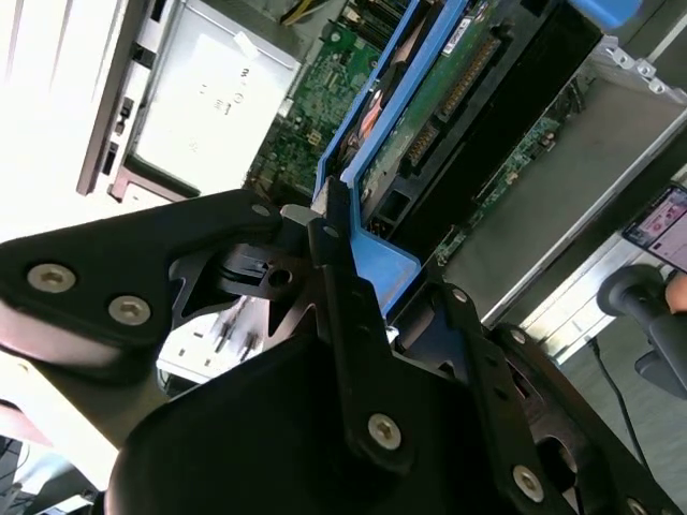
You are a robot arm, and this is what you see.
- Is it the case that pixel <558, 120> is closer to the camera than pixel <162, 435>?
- Nope.
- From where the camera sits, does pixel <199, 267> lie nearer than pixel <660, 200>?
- Yep.
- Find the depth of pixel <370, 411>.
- 2.6 inches.
